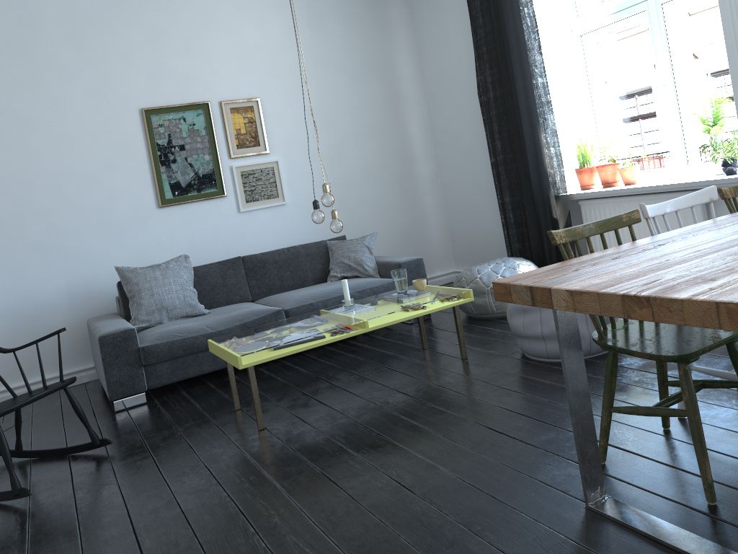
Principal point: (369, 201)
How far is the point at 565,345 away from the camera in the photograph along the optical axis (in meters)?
1.92

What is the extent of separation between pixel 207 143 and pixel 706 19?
12.7 ft

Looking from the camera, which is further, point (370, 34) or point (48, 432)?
point (370, 34)

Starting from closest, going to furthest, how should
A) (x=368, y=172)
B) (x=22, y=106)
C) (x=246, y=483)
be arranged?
(x=246, y=483) → (x=22, y=106) → (x=368, y=172)

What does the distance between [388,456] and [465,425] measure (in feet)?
1.25

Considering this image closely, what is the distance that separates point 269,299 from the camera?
4868 mm

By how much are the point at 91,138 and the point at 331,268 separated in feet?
7.04

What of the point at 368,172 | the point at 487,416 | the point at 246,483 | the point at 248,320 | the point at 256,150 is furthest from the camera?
the point at 368,172

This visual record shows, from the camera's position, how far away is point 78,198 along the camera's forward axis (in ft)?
16.0

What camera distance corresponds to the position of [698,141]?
14.6 feet

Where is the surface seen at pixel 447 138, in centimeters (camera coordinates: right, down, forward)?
(76, -62, 620)

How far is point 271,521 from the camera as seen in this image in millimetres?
2191

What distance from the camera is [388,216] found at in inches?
241

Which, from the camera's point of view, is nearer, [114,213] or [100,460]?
[100,460]

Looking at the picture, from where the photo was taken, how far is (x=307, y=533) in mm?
2075

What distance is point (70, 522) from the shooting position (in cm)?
246

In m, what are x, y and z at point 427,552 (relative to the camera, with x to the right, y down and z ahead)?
(0.17, 1.02, 1.85)

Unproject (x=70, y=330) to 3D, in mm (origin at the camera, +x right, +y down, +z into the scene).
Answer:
(-2252, 977, 4795)

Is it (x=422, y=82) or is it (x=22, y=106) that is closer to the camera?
(x=22, y=106)

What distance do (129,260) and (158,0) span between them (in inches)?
84.4

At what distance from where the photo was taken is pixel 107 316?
461 cm

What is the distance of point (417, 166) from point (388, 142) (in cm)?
40

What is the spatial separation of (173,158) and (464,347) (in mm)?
2912
